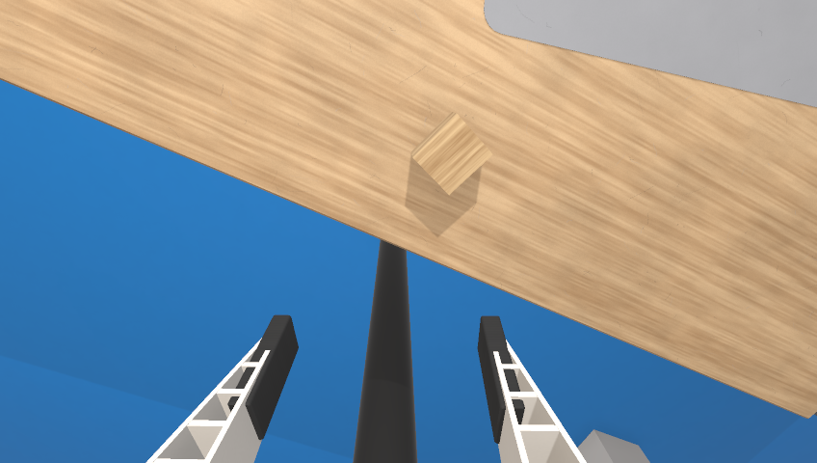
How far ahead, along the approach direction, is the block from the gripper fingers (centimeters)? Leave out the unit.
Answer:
12.4
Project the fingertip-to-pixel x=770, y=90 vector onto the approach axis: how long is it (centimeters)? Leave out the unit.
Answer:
16.6
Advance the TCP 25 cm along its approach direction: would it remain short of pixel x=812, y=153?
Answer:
No
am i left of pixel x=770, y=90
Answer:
Yes
